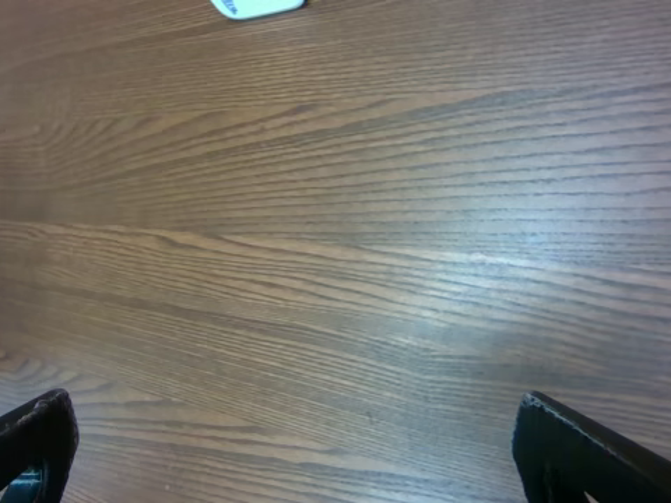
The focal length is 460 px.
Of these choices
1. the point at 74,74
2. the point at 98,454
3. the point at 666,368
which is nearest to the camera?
the point at 666,368

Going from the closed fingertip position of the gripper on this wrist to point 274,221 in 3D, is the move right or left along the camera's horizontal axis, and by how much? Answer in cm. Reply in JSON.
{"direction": "left", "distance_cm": 4.5}

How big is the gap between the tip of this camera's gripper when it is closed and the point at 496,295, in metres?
0.266

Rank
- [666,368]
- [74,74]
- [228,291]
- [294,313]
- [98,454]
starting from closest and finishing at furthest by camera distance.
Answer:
[666,368]
[294,313]
[228,291]
[98,454]
[74,74]

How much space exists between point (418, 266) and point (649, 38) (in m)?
0.208

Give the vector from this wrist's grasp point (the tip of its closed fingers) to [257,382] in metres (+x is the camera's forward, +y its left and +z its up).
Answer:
(0.298, 0.059, -0.080)

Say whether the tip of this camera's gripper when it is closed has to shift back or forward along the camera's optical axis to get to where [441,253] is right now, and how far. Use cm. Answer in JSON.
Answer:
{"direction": "forward", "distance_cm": 25.2}

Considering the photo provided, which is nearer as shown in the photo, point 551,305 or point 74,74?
point 551,305

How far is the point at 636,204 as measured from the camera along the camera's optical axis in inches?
12.05

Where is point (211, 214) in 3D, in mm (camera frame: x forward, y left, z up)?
(424, 118, 35)

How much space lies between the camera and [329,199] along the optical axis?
15.04 inches

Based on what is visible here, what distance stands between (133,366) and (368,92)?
34.8 cm

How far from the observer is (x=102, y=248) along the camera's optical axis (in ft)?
1.549

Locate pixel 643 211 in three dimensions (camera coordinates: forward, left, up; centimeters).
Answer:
(30.4, -19.4, 2.5)

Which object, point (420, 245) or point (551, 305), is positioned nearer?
point (551, 305)

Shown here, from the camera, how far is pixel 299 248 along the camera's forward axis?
388 mm

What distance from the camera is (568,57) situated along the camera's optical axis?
0.326 metres

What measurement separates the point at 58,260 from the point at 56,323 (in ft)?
0.238

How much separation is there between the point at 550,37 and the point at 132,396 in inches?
18.83

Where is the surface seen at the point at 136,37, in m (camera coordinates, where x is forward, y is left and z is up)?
(0.479, 0.221, 0.238)

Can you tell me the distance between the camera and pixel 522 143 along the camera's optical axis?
1.091 ft

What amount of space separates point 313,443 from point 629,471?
1.091 ft

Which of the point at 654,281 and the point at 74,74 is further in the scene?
the point at 74,74

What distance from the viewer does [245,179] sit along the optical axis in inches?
16.26

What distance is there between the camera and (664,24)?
1.014ft

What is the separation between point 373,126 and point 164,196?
0.729ft

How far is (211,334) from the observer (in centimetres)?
41.3
